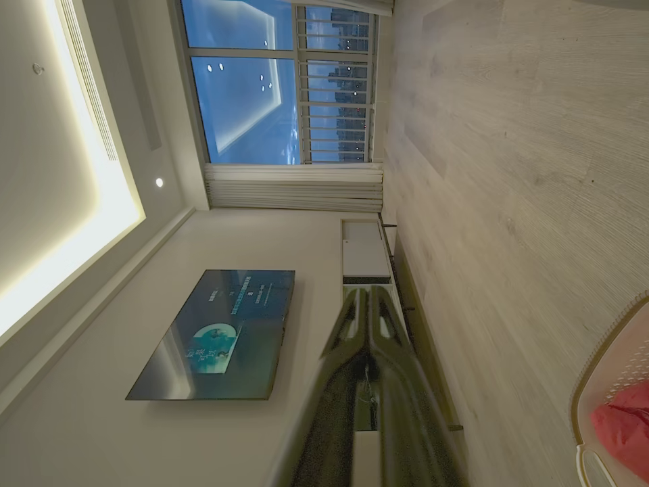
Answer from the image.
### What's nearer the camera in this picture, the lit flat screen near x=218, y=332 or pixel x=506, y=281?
pixel x=506, y=281

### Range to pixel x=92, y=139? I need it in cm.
approx. 329.5 centimeters

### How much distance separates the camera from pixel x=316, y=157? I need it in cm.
approx. 437.8 centimeters

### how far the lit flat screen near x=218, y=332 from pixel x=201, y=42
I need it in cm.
approx. 359.2 centimeters

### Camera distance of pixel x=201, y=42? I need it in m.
approx. 4.152 meters

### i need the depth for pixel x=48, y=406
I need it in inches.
approx. 77.7 inches

